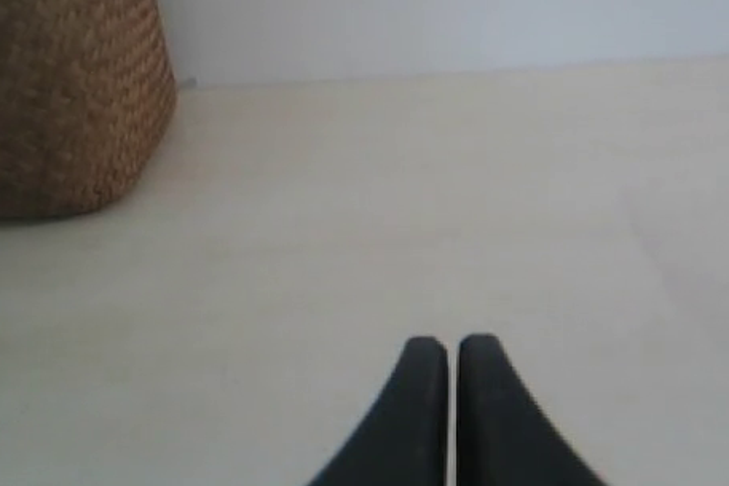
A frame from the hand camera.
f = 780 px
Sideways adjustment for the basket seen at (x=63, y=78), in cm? 23.4 to the left
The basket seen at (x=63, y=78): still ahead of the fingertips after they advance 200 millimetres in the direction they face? yes
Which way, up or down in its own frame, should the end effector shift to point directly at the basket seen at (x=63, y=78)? down
